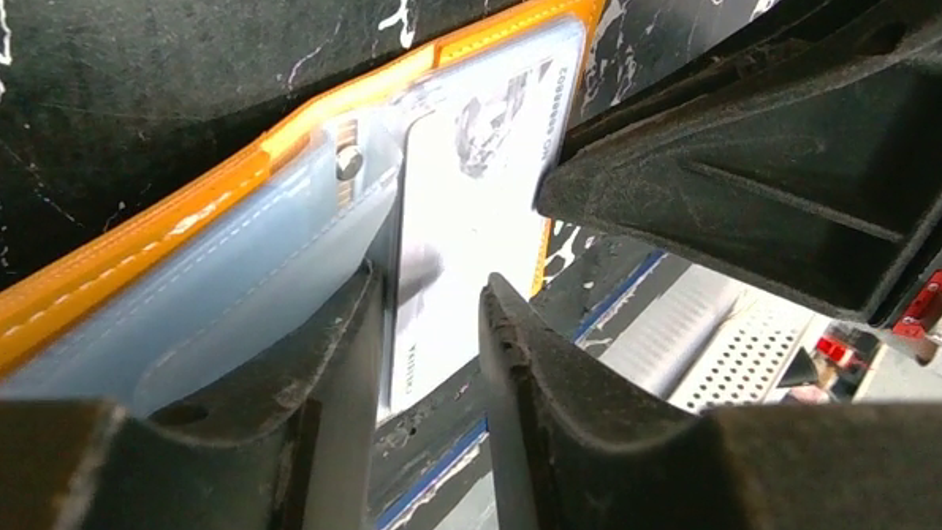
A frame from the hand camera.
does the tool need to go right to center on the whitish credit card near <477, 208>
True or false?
True.
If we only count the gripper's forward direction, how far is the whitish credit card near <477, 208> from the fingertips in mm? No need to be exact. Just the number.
17
